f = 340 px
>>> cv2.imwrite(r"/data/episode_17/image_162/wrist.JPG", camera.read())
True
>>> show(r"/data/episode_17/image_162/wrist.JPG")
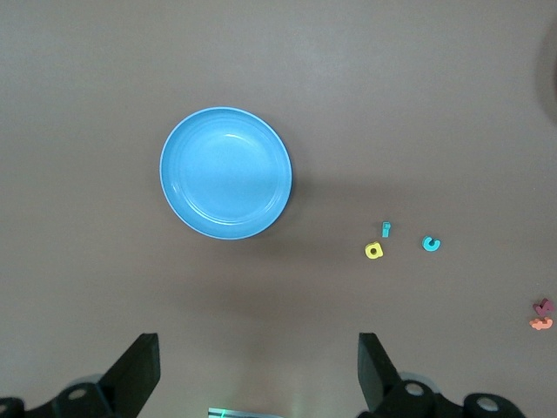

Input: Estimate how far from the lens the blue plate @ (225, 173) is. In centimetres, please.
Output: About 51.9cm.
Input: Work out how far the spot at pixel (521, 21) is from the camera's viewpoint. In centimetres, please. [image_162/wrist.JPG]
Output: About 43.6cm.
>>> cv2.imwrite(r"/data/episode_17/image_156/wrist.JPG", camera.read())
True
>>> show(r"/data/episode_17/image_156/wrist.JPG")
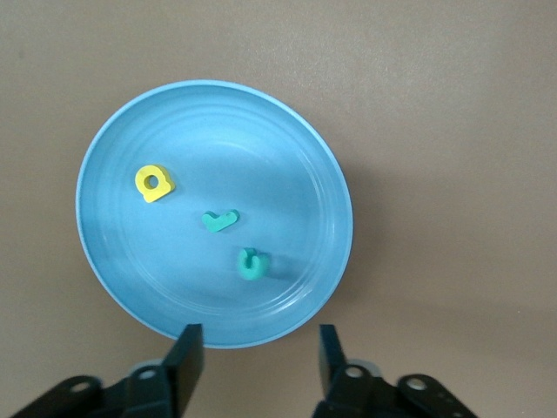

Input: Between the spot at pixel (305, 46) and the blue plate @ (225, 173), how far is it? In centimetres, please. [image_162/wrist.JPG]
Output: About 21.4cm.
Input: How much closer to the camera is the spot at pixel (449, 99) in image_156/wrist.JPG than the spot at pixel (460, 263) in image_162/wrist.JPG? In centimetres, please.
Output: 30.8cm.
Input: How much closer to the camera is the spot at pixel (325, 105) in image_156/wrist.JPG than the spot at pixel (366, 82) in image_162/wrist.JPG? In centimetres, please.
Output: 23.5cm.
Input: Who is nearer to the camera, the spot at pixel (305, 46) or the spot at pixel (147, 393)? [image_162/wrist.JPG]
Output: The spot at pixel (147, 393).
